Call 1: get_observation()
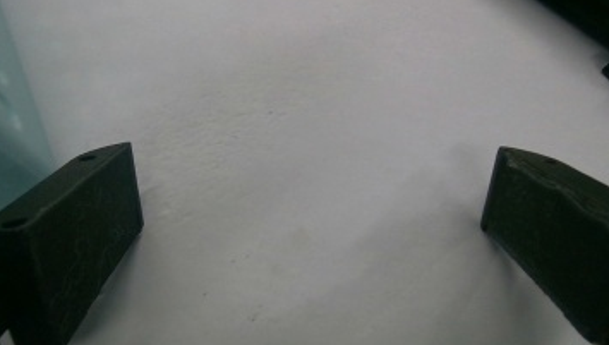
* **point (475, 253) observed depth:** 9.8 cm
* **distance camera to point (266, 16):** 13.1 cm
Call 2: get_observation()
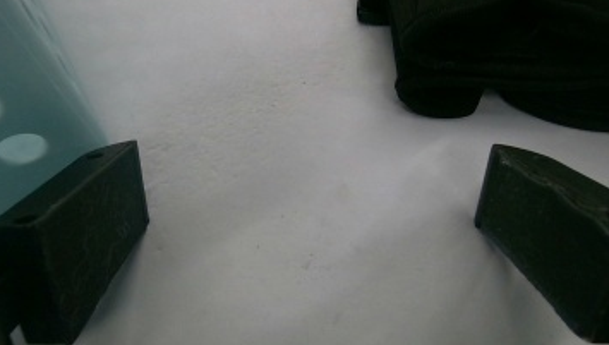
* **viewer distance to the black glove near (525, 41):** 10.1 cm
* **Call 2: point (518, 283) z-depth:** 9.5 cm
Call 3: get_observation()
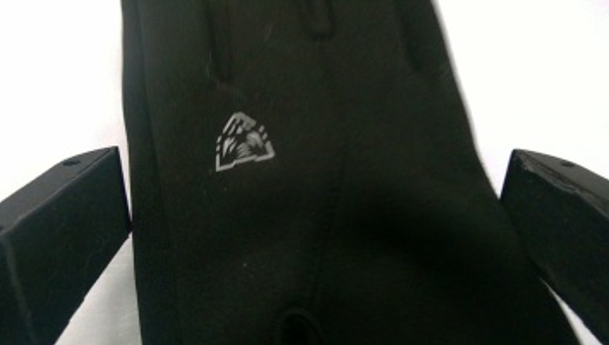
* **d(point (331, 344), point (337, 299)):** 1.1 cm
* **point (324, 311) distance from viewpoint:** 10.0 cm
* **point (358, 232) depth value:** 11.3 cm
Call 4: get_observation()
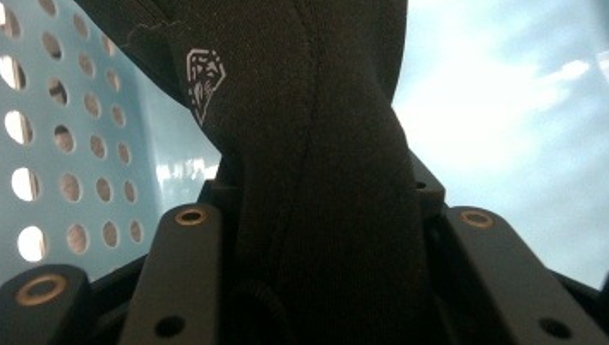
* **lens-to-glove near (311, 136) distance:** 7.2 cm
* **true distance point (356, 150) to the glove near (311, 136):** 0.9 cm
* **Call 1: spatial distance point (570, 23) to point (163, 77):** 14.5 cm
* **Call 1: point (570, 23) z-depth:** 13.8 cm
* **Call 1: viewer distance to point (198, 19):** 12.9 cm
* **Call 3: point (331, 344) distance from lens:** 9.7 cm
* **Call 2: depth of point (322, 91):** 12.0 cm
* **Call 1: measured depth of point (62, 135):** 10.7 cm
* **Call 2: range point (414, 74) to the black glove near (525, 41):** 2.9 cm
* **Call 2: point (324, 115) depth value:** 11.5 cm
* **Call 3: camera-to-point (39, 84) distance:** 12.8 cm
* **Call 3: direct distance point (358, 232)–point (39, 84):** 12.1 cm
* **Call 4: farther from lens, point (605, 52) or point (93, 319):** Point (605, 52)
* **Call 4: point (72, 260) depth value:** 10.1 cm
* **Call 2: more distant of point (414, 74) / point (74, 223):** Point (414, 74)
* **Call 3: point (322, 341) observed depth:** 9.6 cm
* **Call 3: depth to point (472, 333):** 9.8 cm
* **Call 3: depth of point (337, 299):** 10.1 cm
